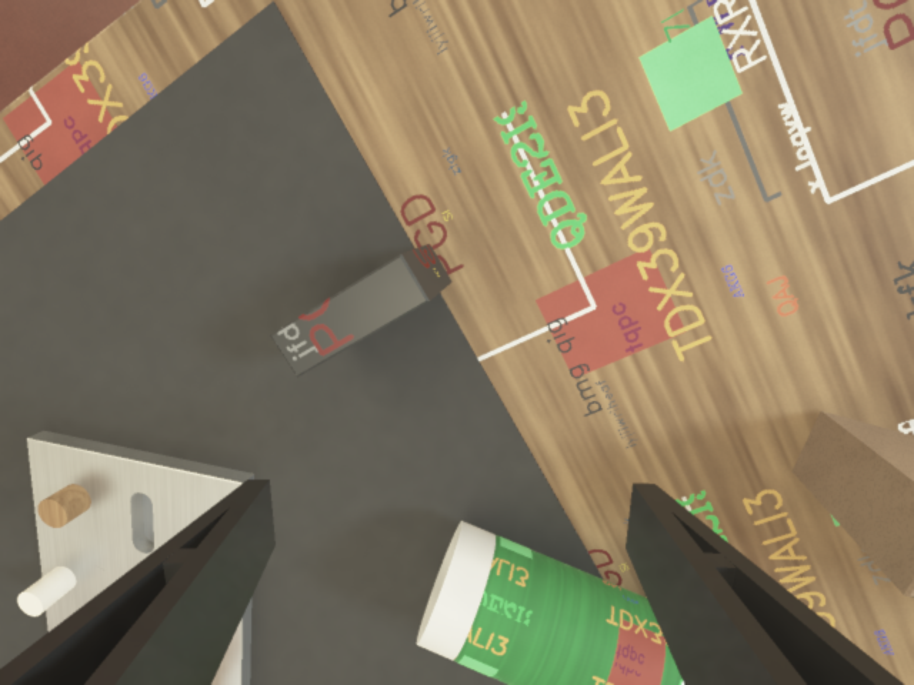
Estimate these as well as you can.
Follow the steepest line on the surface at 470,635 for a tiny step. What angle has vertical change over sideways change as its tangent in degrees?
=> 7 deg
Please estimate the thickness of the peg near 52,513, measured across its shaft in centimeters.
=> 1.5 centimeters
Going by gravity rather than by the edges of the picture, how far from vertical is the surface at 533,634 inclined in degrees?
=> 60 deg
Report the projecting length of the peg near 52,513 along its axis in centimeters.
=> 1.4 centimeters
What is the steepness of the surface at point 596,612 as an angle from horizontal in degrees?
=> 66 deg
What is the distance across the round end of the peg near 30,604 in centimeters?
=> 1.4 centimeters
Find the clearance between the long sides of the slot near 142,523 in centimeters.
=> 1.2 centimeters
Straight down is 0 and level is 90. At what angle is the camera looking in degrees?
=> 17 deg
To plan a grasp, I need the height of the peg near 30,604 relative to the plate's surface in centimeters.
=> 1.9 centimeters
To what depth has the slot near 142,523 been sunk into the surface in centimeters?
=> 0.8 centimeters
